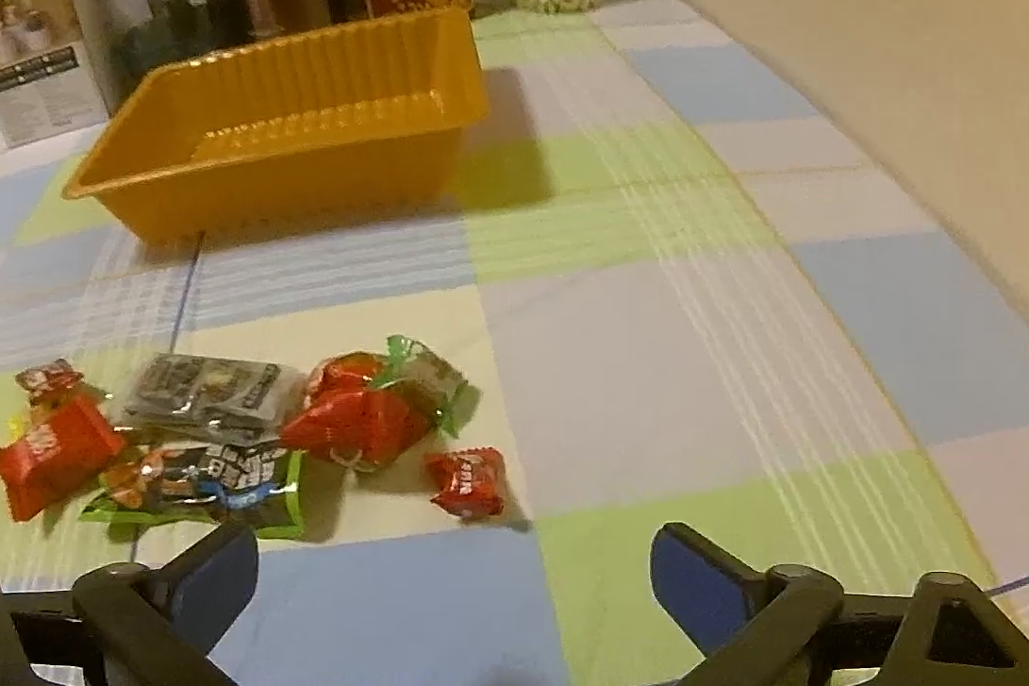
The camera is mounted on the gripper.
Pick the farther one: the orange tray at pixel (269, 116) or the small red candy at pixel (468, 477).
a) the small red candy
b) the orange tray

b) the orange tray

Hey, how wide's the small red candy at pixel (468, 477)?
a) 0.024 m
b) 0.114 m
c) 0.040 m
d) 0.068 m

a) 0.024 m

